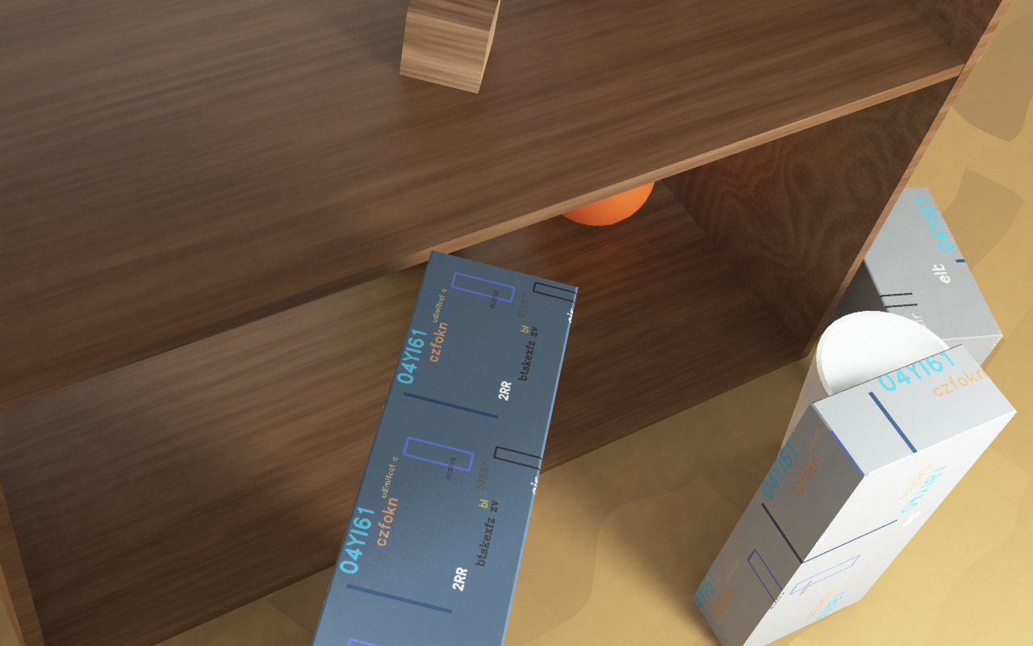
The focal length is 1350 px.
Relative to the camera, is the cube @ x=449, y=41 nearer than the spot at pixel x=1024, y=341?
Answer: Yep
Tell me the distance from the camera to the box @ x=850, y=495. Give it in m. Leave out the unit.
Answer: 0.575
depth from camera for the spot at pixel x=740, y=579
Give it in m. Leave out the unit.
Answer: 0.680
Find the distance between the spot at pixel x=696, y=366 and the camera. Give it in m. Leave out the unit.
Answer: 0.820
